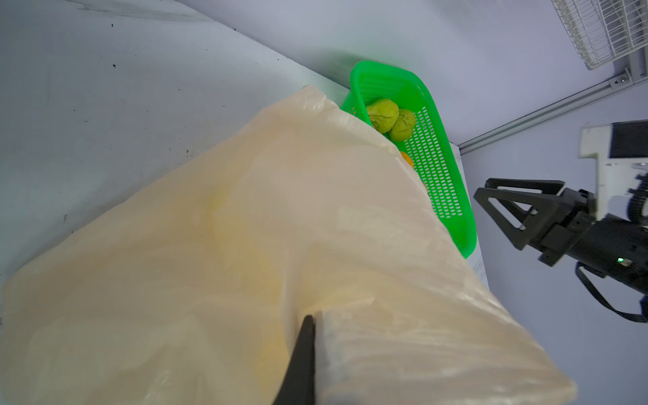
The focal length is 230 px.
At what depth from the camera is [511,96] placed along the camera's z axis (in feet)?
1.97

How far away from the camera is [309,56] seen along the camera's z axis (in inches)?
17.69

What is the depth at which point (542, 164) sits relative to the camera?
0.65m

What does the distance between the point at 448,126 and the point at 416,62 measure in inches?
11.99

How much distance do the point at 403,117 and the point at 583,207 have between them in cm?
32.7

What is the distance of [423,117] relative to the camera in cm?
52.5

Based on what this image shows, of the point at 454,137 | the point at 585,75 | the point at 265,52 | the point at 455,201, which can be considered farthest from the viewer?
the point at 454,137

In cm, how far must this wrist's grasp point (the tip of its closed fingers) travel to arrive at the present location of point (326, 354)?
2.3

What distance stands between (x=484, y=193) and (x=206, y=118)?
38.2 cm

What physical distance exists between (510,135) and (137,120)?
943mm

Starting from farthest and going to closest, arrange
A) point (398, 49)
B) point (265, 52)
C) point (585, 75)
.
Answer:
point (585, 75) → point (398, 49) → point (265, 52)

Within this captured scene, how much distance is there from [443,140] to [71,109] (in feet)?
1.97

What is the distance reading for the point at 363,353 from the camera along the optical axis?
77 millimetres

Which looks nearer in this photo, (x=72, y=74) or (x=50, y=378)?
(x=50, y=378)

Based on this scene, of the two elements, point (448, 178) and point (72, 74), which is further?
point (448, 178)

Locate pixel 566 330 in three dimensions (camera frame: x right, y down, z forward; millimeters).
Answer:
(638, 315, 585)

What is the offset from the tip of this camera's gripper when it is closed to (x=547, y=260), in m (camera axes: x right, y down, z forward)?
(0.254, 0.011, 0.157)

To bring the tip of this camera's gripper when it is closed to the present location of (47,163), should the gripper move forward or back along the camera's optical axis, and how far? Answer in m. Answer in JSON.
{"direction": "forward", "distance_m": 0.124}

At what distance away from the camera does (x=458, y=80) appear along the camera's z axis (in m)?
0.54

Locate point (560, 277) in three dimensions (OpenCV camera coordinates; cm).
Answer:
(64.1, 19.2, 60.3)

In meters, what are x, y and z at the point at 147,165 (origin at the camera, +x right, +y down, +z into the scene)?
(-0.197, -0.037, 0.263)

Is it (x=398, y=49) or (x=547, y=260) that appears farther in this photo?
(x=398, y=49)

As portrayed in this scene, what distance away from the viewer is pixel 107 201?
0.774ft

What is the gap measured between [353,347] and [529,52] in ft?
2.21

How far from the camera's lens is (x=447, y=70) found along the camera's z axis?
507 mm

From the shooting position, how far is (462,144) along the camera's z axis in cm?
81.6

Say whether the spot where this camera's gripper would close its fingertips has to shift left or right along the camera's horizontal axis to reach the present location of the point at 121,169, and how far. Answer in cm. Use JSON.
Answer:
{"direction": "left", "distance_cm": 21.4}
